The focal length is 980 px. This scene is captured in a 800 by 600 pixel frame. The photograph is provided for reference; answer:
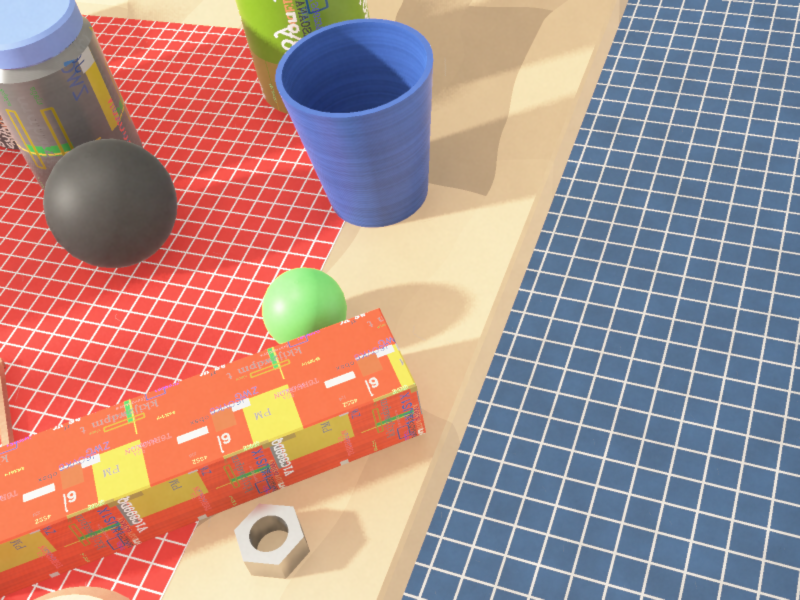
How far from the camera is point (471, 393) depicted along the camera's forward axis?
462 millimetres

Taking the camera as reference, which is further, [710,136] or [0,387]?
[710,136]

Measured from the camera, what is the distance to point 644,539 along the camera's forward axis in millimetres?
1175

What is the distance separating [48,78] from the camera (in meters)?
0.498

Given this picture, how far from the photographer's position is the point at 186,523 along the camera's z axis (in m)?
0.418

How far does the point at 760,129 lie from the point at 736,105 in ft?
0.229

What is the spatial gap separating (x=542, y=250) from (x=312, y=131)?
1.060 metres

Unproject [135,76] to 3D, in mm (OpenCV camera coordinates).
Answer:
(-172, -145, 638)

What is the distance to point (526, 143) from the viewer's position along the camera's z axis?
21.59 inches

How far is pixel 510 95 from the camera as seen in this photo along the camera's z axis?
57.7cm

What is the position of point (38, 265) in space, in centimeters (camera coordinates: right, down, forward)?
(-19.7, -1.9, 53.5)

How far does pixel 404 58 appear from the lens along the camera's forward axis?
0.500m

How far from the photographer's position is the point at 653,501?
1205mm

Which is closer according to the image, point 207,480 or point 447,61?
point 207,480

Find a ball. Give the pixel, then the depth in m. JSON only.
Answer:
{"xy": [302, 304], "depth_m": 0.444}

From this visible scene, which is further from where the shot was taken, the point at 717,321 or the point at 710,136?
the point at 710,136

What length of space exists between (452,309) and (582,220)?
3.559 feet

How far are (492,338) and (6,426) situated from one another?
0.769ft
